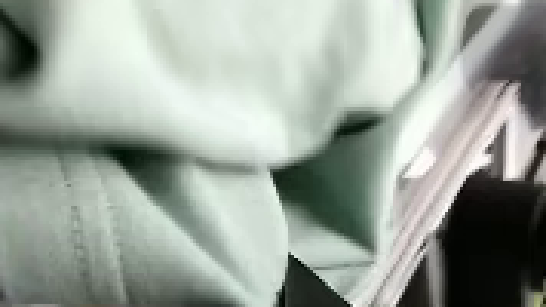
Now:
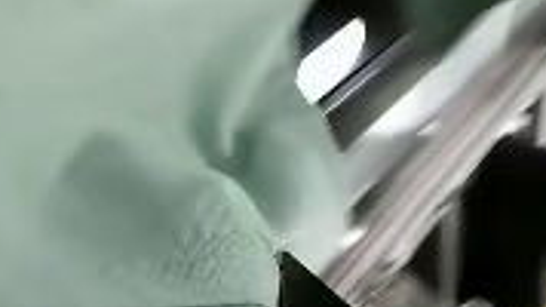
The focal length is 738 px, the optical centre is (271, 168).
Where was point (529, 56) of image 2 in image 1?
[488, 93]
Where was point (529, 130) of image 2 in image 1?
[494, 160]
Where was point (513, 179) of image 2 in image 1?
[485, 215]
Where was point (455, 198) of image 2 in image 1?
[434, 237]
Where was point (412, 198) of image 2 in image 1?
[395, 243]
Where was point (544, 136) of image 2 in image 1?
[508, 161]
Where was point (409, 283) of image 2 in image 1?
out of view
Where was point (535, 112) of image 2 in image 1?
[498, 142]
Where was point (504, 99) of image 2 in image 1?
[469, 138]
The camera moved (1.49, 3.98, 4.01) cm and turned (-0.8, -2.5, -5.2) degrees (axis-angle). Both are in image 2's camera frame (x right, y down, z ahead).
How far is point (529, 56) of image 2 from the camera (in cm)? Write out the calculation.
In image 1: (488, 93)
Lens distortion: small
Corrected for the turn = (488, 93) rotated by (0.8, 2.5, 5.2) degrees = (530, 103)
Disparity in y = 103 - 56 = 47 px
Pixels from centre = 103 - 168 = -65 px
Depth = (focal length * move down - pixels from centre * move ahead) / disparity = (738 * 3.98 - (-65) * 4.01) / 47 = (2937.24 - (-260.65)) / 47 = 3197.89 / 47 = 68.0 cm
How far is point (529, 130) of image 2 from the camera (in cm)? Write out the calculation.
In image 1: (494, 160)
Lens distortion: small
Corrected for the turn = (494, 160) rotated by (0.8, 2.5, 5.2) degrees = (530, 172)
Disparity in y = 172 - 130 = 42 px
Pixels from centre = 172 - 168 = 4 px
Depth = (focal length * move down - pixels from centre * move ahead) / disparity = (738 * 3.98 - 4 * 4.01) / 42 = (2937.24 - 16.04) / 42 = 2921.2 / 42 = 69.6 cm
